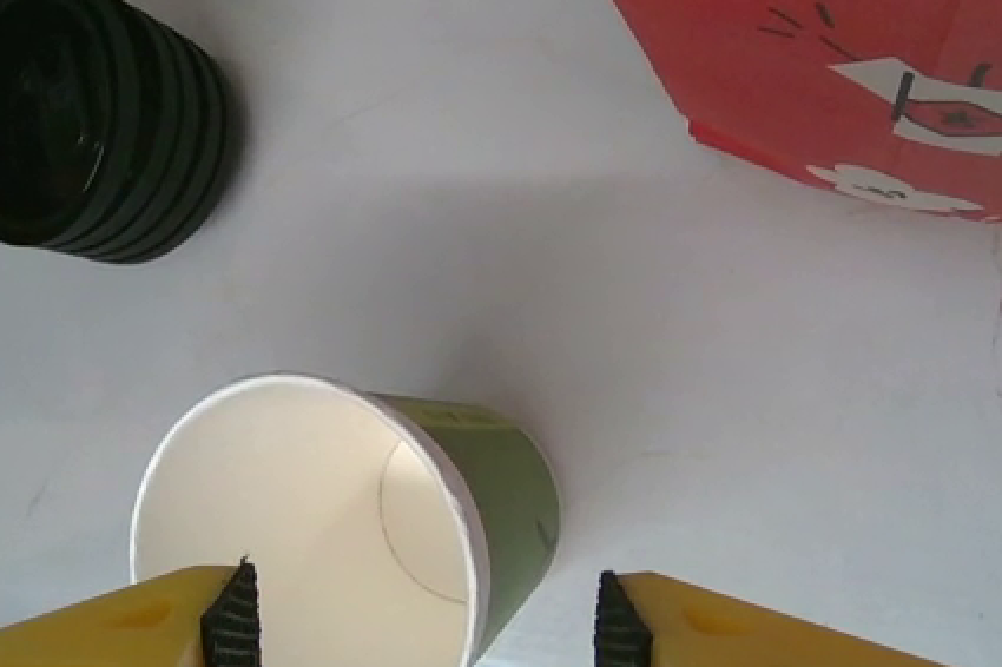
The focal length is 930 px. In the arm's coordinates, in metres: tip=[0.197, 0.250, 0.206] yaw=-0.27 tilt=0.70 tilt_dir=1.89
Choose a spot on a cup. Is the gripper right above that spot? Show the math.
Cup: at (519, 496)
Where the gripper would land: (709, 463)
Gap right in the image ≈ -0.041 m
Gap up in the image ≈ -0.006 m
Image right, in the arm's axes = (cos(yaw), sin(yaw)) = (cos(-0.27), sin(-0.27)) = (0.964, -0.267)
Image up, in the arm's axes = (-sin(yaw), cos(yaw)) = (0.267, 0.964)
Move = gap right × image right + gap up × image up = -0.041 × (0.964, -0.267) + (-0.006) × (0.267, 0.964) = (-0.041, 0.005) m
Goal = tip + move = (0.197, 0.250) + (-0.041, 0.005) = (0.156, 0.255) m
Length of the move = √((-0.041)² + 0.005²) = 0.041 m
Lined up (within 0.02 m)? 0.041 ≥ 0.02, so no
